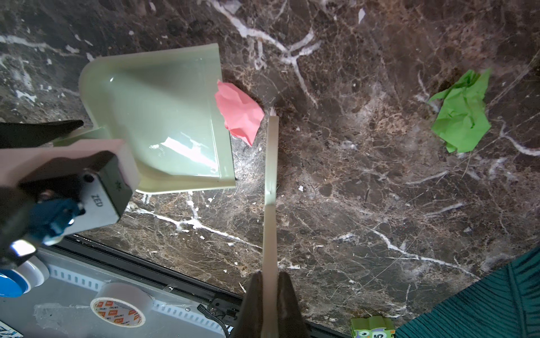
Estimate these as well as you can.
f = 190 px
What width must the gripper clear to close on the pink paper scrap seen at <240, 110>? 0.050 m.
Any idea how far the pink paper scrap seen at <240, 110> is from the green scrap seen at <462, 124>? 0.198 m.
